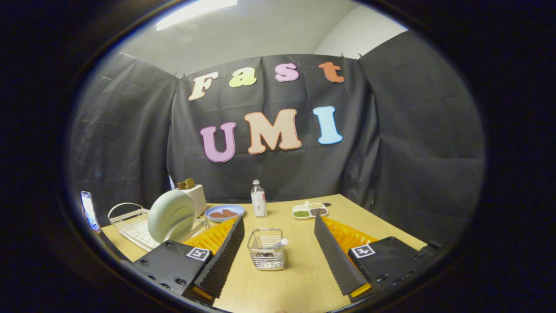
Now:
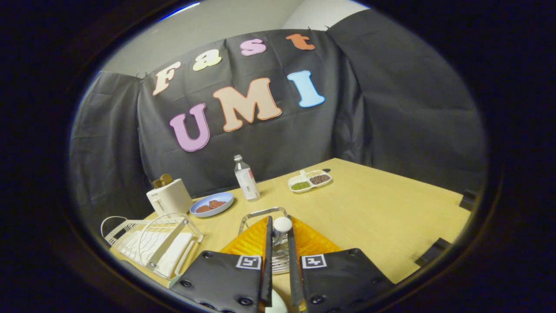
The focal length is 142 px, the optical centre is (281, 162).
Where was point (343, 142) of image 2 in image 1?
[350, 180]
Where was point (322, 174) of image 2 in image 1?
[321, 207]
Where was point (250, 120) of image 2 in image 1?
[272, 147]
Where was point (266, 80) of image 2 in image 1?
[294, 111]
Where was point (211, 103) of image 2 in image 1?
[241, 123]
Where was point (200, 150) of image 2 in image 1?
[223, 163]
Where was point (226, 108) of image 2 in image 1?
[253, 132]
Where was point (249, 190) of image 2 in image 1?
[259, 209]
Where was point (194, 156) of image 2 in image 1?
[217, 166]
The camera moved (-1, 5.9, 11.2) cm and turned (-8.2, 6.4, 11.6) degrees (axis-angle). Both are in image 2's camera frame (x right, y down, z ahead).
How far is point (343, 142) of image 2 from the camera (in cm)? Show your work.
Match in image 1: (350, 180)
Lens distortion: too large to triangulate
Depth by eye ≈ 77.3 cm
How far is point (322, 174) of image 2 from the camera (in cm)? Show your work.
Match in image 1: (321, 207)
Lens distortion: too large to triangulate
Depth by eye ≈ 54.6 cm
